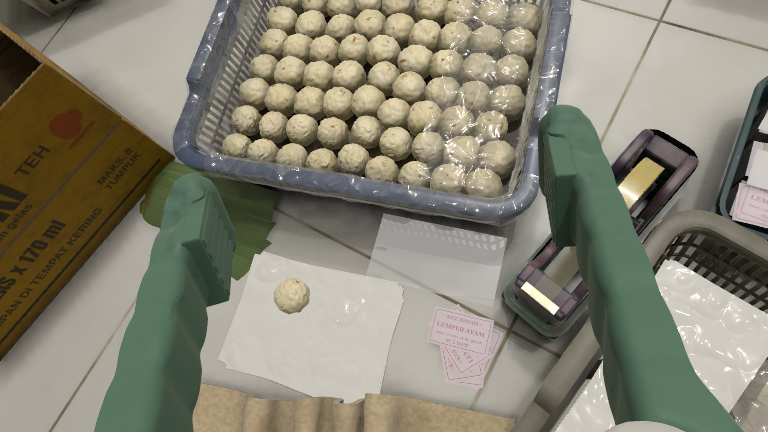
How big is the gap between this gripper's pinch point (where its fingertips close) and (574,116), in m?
0.07

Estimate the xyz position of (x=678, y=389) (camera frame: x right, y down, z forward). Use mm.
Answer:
(45, 27, 76)

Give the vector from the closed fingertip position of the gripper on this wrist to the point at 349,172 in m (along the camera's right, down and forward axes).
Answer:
(-0.035, -0.035, 0.357)

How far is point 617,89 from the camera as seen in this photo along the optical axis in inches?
21.95

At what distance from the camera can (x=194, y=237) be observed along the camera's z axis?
142mm

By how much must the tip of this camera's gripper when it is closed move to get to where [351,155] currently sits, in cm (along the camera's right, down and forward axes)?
(-3.3, -5.3, 35.3)

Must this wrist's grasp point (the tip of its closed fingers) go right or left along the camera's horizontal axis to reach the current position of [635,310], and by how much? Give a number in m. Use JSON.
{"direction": "right", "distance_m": 0.048}

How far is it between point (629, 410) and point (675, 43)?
607 mm

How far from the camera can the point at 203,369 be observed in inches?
21.67

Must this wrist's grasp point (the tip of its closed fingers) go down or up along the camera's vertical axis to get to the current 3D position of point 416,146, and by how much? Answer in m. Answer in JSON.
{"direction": "up", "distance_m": 0.061}

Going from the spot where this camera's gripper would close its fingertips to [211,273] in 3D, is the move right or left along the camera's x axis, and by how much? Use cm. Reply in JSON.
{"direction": "left", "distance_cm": 5.0}

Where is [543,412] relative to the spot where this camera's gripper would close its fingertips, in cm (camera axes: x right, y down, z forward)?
(12.7, 16.6, 21.0)

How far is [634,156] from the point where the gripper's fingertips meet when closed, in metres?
0.34

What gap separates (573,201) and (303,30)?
1.769 feet

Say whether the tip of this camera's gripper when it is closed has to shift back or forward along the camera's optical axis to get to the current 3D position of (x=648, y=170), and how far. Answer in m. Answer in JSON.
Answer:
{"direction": "forward", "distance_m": 0.228}

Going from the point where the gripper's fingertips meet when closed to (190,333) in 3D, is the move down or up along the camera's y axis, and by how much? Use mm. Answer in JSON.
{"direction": "down", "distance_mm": 43}

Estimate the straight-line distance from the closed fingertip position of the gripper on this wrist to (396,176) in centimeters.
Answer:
34.9

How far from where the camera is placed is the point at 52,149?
20.07 inches

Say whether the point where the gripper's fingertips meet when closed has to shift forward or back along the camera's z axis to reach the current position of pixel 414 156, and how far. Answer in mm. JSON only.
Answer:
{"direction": "forward", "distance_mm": 352}

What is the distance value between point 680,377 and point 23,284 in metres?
0.68
